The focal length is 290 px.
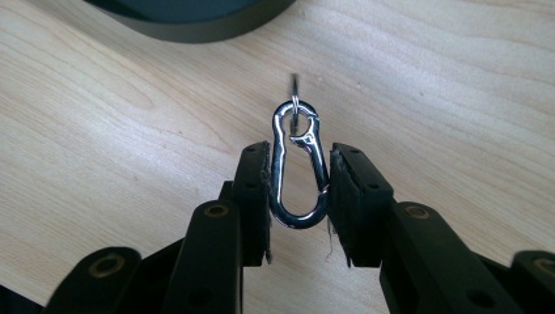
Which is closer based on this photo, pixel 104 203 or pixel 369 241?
pixel 369 241

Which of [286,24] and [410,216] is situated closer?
[410,216]

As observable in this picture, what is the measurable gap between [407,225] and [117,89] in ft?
0.501

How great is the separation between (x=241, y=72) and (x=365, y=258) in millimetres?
109

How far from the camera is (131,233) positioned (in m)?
0.159

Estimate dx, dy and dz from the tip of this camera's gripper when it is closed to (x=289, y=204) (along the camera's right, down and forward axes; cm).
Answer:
(-0.2, 2.0, 4.3)

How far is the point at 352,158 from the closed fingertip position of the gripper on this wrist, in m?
0.027

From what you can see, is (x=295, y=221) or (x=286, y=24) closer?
(x=295, y=221)

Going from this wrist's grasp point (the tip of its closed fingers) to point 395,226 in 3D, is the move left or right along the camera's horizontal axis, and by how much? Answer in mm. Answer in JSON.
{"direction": "right", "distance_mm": 21}

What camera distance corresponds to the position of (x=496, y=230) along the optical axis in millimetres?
153

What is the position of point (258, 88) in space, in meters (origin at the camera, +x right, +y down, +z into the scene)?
(-0.010, -0.036, 0.149)

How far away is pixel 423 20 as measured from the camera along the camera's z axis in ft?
0.470

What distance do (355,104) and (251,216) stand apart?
9.5cm

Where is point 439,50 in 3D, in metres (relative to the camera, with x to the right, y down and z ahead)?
(0.083, -0.054, 0.144)

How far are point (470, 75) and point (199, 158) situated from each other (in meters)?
0.148

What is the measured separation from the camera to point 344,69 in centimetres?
14.7

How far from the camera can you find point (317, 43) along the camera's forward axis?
0.146 meters

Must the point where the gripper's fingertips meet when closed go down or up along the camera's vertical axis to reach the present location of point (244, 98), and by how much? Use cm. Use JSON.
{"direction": "up", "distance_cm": 3.7}

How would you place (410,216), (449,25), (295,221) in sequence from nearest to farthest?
(410,216)
(295,221)
(449,25)

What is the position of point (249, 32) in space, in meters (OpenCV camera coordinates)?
(-0.014, -0.064, 0.146)

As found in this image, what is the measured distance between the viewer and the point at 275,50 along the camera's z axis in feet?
0.481

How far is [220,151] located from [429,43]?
0.122 meters

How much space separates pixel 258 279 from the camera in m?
0.159

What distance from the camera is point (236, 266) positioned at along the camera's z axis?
0.056 meters

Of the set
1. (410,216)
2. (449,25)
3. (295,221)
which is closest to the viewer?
(410,216)

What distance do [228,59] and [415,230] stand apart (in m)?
0.121

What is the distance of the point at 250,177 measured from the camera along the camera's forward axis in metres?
0.082
